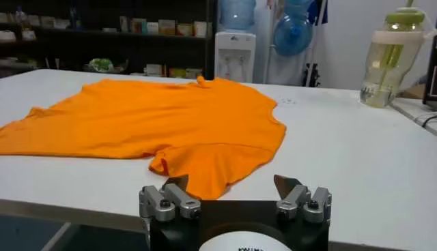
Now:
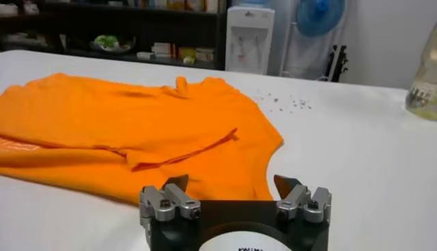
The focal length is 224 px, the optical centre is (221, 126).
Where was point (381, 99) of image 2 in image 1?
[344, 97]
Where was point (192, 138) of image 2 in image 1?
[216, 121]
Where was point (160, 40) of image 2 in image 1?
[151, 62]
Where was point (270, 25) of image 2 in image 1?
[253, 47]
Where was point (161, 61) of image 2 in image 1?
hidden
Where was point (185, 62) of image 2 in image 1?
hidden
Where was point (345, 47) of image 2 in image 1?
[316, 65]
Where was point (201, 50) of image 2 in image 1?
[190, 70]
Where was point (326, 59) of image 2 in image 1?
[301, 76]
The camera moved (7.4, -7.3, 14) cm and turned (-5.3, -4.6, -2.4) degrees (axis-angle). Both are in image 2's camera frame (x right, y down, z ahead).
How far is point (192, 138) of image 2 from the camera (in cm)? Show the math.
Match in image 1: (216, 121)
Lens distortion: small
With the camera's turn undone = (216, 121) rotated by (5.3, 4.6, 2.4) degrees = (235, 100)
Parallax in x = 235 - 192 = 43 px
Pixels from centre = 235 - 221 = 14 px
Depth = (focal length × move right - pixels from centre × move ahead) / parallax = (224 × 7.4 - 14 × 14) / 43 = (1657.6 - 196) / 43 = 1461.6 / 43 = 34.0 cm
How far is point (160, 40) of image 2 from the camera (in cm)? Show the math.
Match in image 1: (151, 62)
Lens distortion: small
With the camera's turn undone = (151, 62) rotated by (5.3, 4.6, 2.4) degrees = (172, 38)
Parallax in x = 172 - 160 = 12 px
Pixels from centre = 172 - 221 = -49 px
Depth = (focal length × move right - pixels from centre × move ahead) / parallax = (224 × 7.4 - (-49) × 14) / 12 = (1657.6 - (-686)) / 12 = 2343.6 / 12 = 195.3 cm
